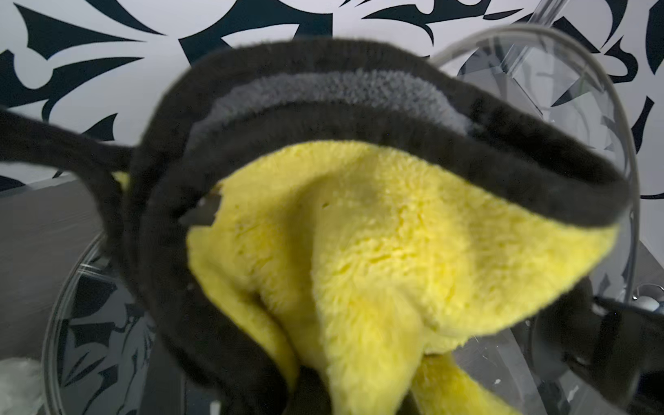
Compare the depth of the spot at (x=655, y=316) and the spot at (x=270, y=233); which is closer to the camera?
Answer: the spot at (x=270, y=233)
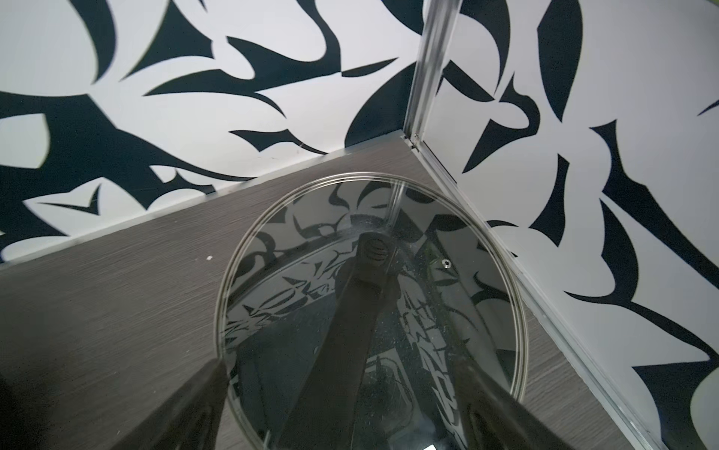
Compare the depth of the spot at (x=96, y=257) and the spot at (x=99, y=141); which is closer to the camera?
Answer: the spot at (x=99, y=141)
